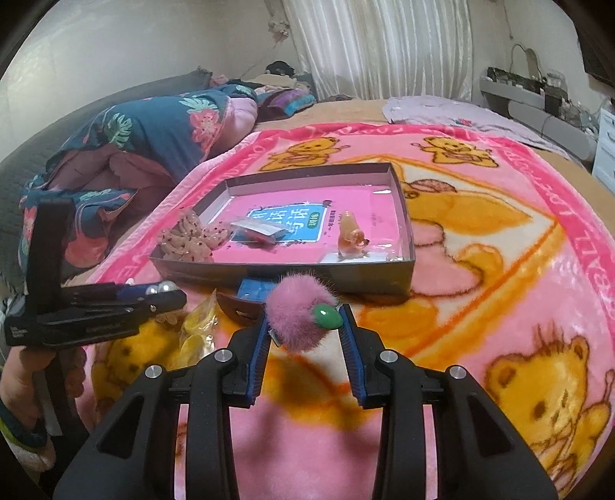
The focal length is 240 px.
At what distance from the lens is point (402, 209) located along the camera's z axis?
0.25 meters

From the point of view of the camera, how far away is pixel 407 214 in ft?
0.73

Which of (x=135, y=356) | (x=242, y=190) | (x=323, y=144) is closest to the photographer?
(x=135, y=356)

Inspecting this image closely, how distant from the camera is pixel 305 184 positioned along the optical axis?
387 millimetres

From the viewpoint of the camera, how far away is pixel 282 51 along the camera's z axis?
198.7 centimetres

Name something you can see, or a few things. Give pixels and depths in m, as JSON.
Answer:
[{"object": "folded quilt", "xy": [135, 146], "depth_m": 0.423}, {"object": "fluffy pink pompom clip", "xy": [296, 315], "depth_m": 0.110}, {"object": "tray", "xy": [346, 277], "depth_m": 0.193}]

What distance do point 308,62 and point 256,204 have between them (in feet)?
8.74

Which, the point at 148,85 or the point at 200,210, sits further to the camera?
the point at 148,85

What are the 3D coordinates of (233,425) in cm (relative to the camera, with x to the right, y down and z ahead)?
(-5.0, 12.2, 12.8)

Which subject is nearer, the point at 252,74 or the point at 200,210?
the point at 200,210

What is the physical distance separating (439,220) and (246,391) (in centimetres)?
28.8

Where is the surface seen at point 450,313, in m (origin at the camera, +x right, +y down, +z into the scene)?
(0.123, 0.052, 0.168)

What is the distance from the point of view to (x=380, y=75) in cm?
193.9

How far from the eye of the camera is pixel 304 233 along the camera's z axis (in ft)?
0.95

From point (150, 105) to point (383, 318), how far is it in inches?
27.21

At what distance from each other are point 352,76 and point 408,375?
285.3cm

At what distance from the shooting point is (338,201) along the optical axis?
338mm

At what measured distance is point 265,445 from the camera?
4.54 inches
